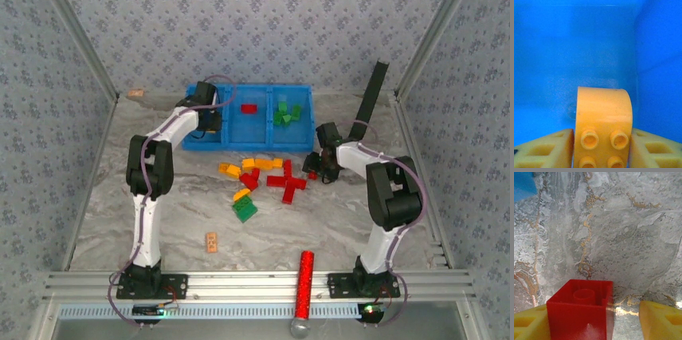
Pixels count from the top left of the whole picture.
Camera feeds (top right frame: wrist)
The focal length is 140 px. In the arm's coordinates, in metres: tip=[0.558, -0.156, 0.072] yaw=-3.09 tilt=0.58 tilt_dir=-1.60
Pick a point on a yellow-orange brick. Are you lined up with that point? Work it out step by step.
Yellow-orange brick: pixel (602, 112)
Spot straight below the gripper: (599, 135)
Gap right in the image: about 0.001 m
Gap up in the image: about 0.016 m
Image right, in the arm's axes = (cos(yaw), sin(yaw)) = (cos(-3.09), sin(-3.09)) = (-0.999, -0.052)
Image up, in the arm's axes = (-sin(yaw), cos(yaw)) = (0.052, -0.999)
Move = gap right * image right + gap up * image up = 0.001 * (-0.999, -0.052) + 0.016 * (0.052, -0.999) = (0.000, -0.016) m
Goal = tip + move = (0.558, -0.156) + (0.000, -0.016) = (0.558, -0.172) m
Length of the move = sqrt(0.000^2 + (-0.016)^2) = 0.016 m
Lined up (within 0.02 m)? 0.016 < 0.02, so yes
